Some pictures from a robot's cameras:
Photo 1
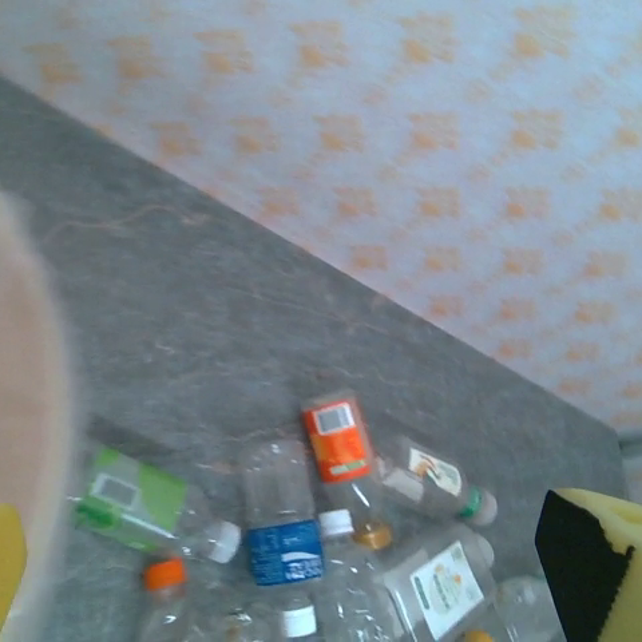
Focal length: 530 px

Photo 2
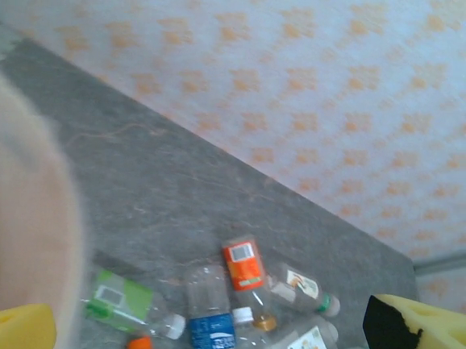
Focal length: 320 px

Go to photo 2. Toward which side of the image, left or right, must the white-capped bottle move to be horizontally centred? Right
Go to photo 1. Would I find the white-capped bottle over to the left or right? Left
